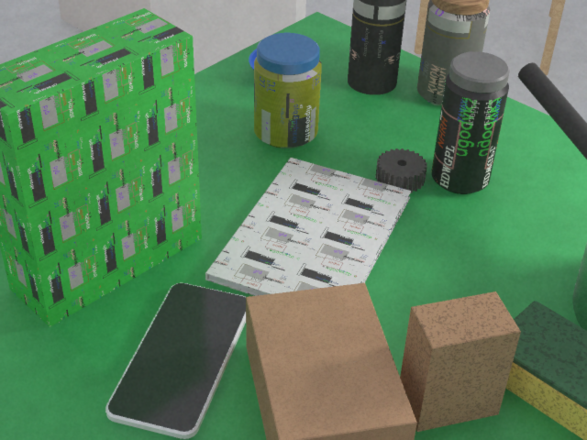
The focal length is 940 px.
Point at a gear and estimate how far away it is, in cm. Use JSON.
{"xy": [402, 169], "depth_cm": 97.0}
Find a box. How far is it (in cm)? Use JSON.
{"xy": [97, 161], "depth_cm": 75.8}
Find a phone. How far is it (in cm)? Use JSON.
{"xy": [179, 361], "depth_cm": 77.8}
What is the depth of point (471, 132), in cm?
91.7
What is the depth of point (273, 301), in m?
0.761
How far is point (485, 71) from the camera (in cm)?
89.6
